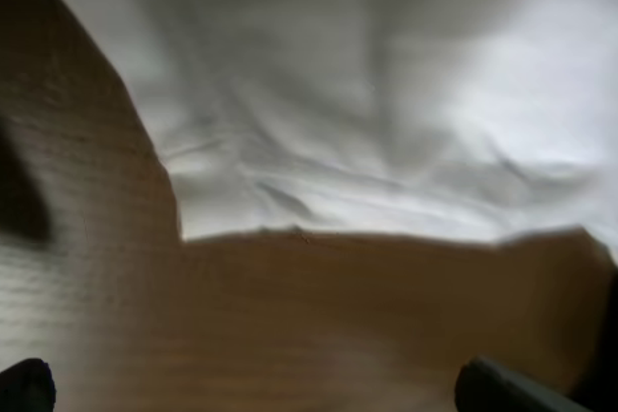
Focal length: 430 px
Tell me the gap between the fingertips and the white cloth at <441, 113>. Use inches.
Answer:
Close to 4.3 inches.
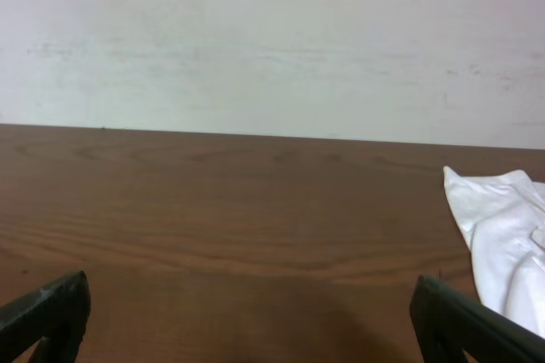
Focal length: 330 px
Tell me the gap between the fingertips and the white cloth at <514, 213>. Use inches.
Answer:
Close to 17.3 inches.
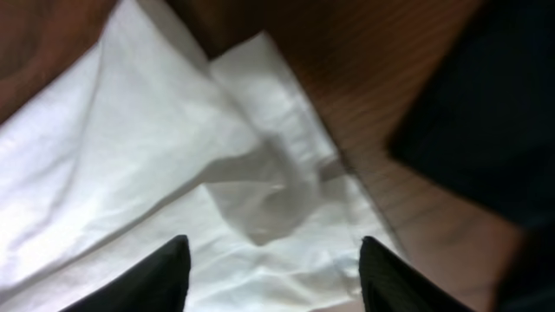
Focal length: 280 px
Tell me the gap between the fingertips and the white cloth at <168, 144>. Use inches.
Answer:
Close to 3.6 inches.
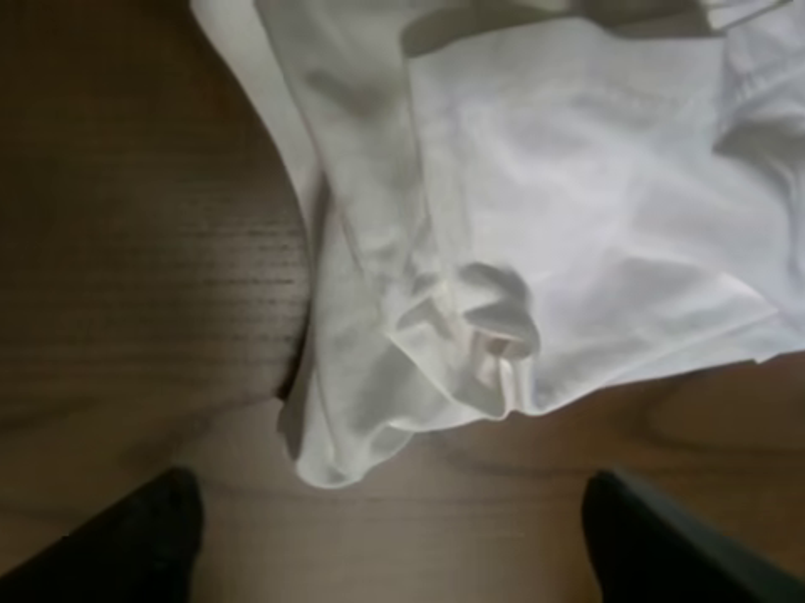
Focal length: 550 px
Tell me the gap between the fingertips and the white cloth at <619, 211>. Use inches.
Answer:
Close to 4.3 inches.
